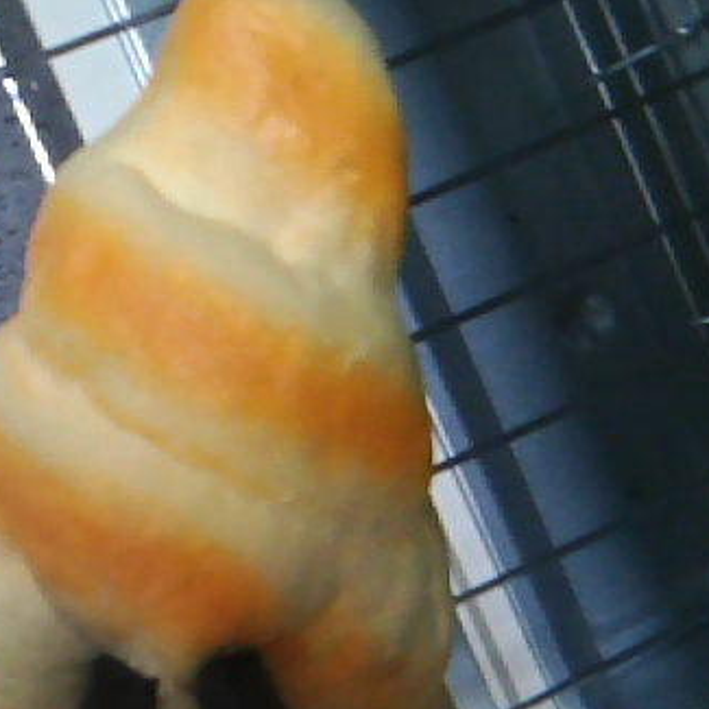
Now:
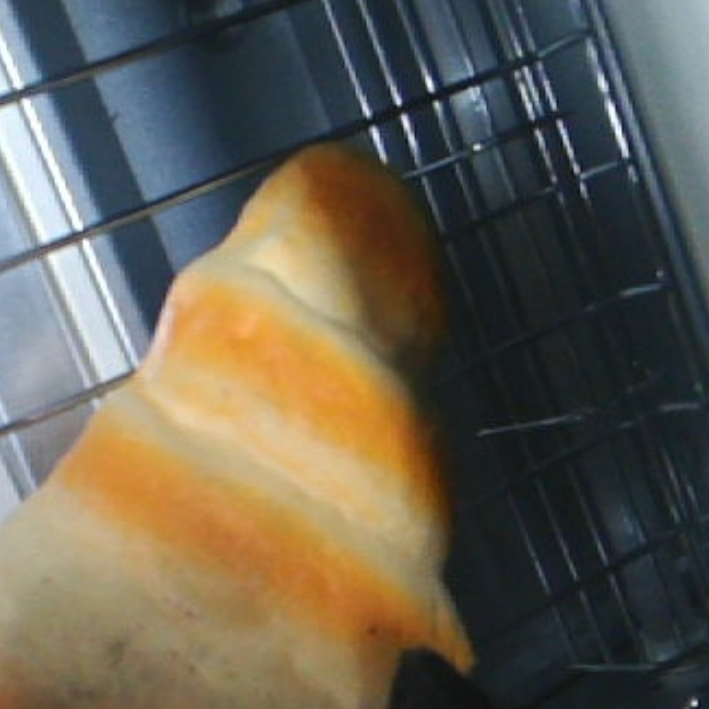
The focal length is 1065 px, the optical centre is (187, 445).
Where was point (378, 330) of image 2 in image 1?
moved
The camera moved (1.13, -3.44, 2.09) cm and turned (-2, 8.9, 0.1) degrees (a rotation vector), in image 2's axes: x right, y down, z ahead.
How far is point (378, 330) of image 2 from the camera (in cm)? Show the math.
Match in image 1: it moved, so can't triangulate
Estimated depth ≈ 14.4 cm
